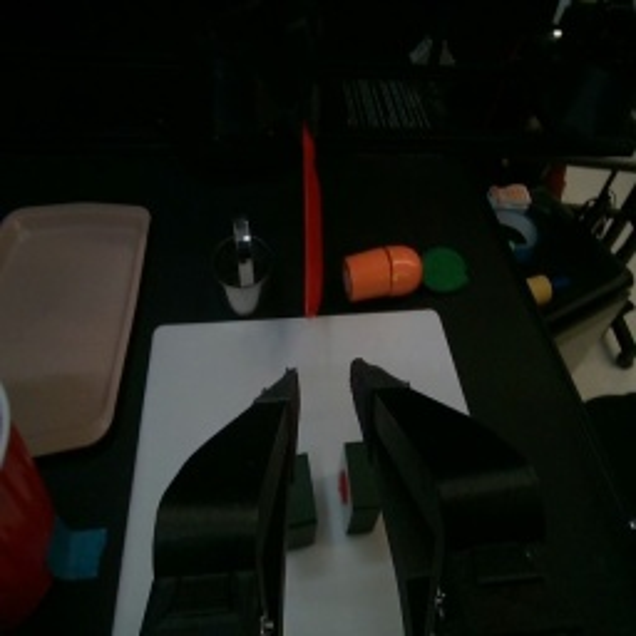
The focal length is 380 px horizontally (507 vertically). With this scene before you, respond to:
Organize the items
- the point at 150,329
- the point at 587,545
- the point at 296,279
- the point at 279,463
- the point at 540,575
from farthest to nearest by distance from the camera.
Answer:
the point at 296,279 > the point at 150,329 > the point at 587,545 > the point at 279,463 > the point at 540,575

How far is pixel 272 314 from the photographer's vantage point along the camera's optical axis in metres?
0.368

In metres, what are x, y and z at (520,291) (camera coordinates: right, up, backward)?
(0.214, 0.026, -0.403)

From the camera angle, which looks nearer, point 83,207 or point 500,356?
point 500,356

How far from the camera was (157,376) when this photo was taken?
32.8 centimetres

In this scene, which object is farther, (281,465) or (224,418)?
(224,418)

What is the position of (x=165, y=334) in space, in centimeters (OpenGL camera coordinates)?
(-14.0, -0.6, -34.8)

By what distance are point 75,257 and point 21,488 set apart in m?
0.239

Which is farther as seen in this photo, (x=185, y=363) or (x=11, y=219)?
(x=11, y=219)

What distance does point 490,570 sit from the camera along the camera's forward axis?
0.068 metres

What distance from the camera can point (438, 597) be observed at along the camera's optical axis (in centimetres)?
7.6

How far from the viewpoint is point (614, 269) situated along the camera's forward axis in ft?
2.071

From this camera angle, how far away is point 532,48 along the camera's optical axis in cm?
62.4

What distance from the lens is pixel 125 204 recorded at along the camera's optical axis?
17.13 inches

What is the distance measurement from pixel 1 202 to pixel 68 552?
0.331m

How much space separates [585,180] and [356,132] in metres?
1.244

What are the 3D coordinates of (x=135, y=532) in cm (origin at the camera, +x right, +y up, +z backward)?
(-12.9, -11.0, -26.7)

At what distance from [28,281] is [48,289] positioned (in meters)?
0.023

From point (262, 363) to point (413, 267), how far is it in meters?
0.160

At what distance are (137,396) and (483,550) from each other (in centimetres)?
30.9

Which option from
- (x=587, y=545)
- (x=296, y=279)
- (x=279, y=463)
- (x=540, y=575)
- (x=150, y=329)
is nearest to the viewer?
(x=540, y=575)

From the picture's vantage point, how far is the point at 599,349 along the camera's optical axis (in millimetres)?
1231

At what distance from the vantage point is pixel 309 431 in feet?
1.021
